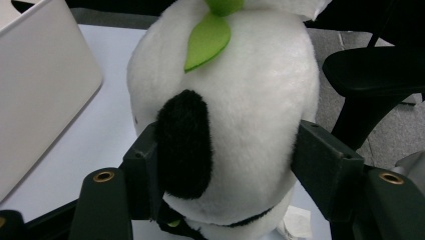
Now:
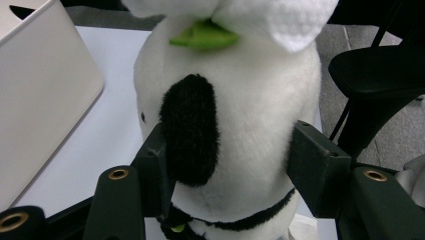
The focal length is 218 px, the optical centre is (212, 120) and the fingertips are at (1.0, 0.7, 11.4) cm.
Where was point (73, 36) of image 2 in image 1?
[74, 31]
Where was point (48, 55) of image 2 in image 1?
[48, 48]
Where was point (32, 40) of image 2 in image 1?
[32, 32]
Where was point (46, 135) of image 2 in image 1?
[43, 128]
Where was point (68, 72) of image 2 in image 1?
[68, 65]
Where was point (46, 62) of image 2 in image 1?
[46, 55]
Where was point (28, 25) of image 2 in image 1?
[28, 18]
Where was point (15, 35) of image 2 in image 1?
[15, 27]
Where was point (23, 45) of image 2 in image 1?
[23, 37]
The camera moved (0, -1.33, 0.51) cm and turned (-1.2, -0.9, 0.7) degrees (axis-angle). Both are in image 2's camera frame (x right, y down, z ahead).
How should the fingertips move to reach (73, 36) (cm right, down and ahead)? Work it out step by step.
Same point in image 1: (74, 31)
Lens distortion: small
Without the rotation = (74, 31) rotated by (1.2, 0.9, -0.7) degrees = (76, 28)
Disparity in y = 28 - 36 = -8 px, too small to triangulate
Estimated depth: about 27.2 cm
Right of the camera: about -17.5 cm
Down from the camera: about -10.6 cm
Offset = (right, down, depth) - fingertips = (-17.5, -10.6, 27.2) - (1.0, 0.7, 11.4) = (-18.5, -11.3, 15.8) cm
Between the fingers? no
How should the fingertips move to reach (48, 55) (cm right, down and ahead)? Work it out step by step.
Same point in image 1: (48, 48)
Lens distortion: small
Without the rotation = (48, 48) rotated by (1.2, 0.9, -0.7) degrees = (51, 46)
Disparity in y = 46 - 55 = -9 px, too small to triangulate
Estimated depth: about 24.3 cm
Right of the camera: about -18.5 cm
Down from the camera: about -7.3 cm
Offset = (right, down, depth) - fingertips = (-18.5, -7.3, 24.3) - (1.0, 0.7, 11.4) = (-19.5, -8.0, 12.9) cm
Between the fingers? no
